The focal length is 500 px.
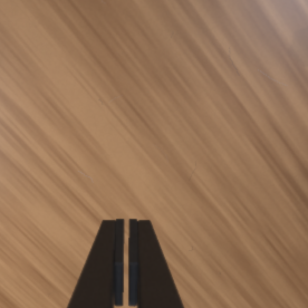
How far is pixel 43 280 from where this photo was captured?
29.0cm

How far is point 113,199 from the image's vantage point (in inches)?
10.15

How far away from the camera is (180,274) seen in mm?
278

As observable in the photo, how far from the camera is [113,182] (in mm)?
253

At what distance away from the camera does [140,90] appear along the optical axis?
22.8 centimetres

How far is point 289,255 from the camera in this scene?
265mm
